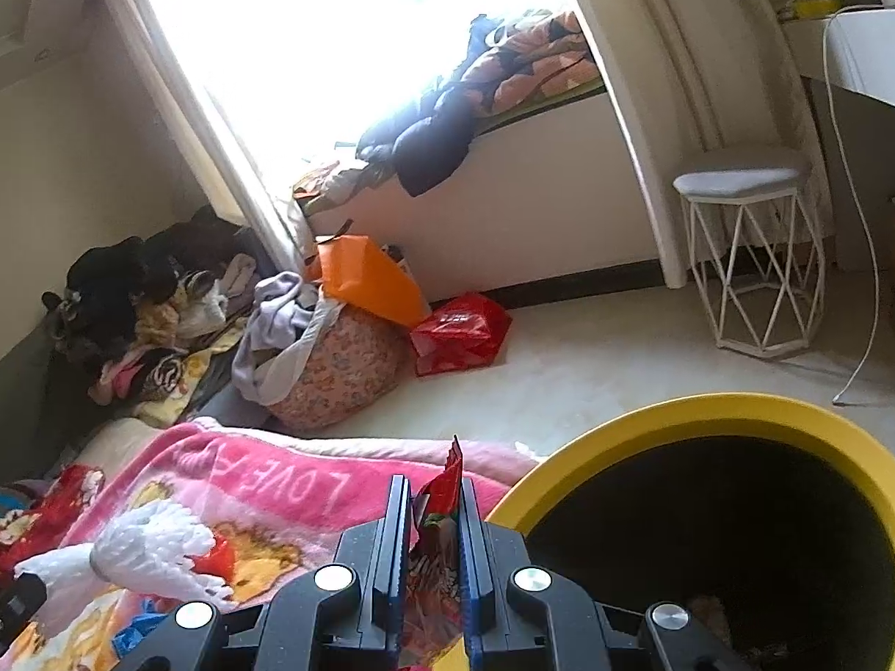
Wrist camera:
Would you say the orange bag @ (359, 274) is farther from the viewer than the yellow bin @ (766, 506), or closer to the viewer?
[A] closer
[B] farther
B
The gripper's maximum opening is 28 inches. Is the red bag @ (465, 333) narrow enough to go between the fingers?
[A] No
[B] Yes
B
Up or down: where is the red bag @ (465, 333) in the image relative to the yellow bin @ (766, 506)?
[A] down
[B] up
B
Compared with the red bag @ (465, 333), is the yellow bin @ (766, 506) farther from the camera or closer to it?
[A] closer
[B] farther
A
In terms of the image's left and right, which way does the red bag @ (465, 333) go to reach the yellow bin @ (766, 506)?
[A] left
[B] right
B
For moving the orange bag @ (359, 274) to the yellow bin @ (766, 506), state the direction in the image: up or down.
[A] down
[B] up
A
